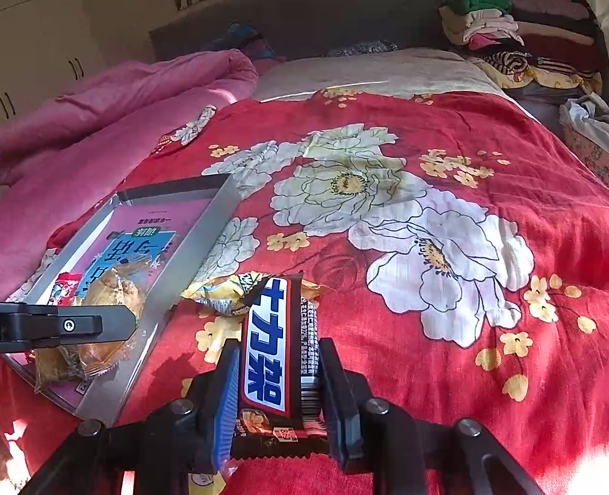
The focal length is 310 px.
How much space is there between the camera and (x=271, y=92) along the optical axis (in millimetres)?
916

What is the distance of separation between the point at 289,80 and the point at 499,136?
89.2cm

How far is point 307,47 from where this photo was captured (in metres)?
1.717

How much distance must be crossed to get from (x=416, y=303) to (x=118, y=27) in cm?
314.5

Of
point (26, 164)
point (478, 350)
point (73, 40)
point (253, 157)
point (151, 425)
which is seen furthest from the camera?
point (73, 40)

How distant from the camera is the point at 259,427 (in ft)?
0.301

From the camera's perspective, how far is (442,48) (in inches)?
58.26

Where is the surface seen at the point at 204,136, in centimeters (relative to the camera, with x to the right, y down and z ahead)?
(-19.7, -22.5, 57.1)

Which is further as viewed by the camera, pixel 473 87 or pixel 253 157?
pixel 473 87

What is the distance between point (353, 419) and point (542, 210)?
248 millimetres

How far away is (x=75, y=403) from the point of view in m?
0.179

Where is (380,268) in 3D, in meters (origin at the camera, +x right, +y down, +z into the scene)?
(0.053, 0.015, 0.214)

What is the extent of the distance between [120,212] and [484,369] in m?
0.484

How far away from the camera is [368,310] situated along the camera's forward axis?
0.647 feet

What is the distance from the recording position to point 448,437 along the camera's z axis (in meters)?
0.065

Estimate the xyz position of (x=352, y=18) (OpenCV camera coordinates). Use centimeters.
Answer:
(32.9, -144.1, 154.0)

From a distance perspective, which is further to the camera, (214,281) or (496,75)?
(496,75)

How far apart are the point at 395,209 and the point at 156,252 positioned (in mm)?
250

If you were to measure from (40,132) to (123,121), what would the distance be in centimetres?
27.9

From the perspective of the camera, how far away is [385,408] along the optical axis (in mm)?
74

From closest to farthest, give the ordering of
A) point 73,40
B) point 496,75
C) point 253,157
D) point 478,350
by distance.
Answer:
point 478,350, point 253,157, point 496,75, point 73,40

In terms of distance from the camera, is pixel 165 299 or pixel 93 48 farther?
pixel 93 48

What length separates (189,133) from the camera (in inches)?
24.57
